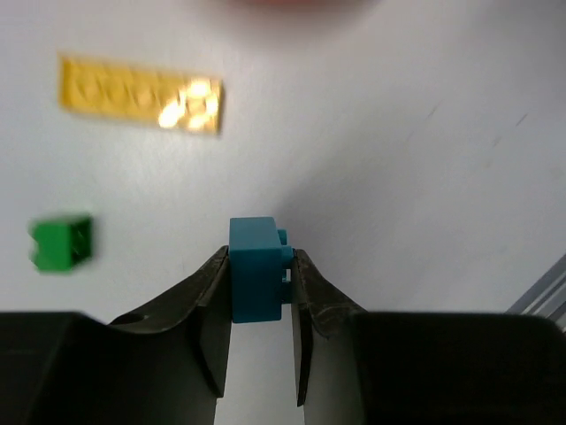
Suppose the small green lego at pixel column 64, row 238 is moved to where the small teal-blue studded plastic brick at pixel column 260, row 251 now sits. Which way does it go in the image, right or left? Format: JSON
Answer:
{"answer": "right"}
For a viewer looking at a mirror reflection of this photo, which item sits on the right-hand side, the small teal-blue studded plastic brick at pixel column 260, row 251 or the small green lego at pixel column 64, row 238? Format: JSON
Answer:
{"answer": "the small green lego"}
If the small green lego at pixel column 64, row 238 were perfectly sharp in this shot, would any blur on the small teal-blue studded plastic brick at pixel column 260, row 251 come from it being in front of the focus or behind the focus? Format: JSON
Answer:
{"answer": "in front of the focus"}
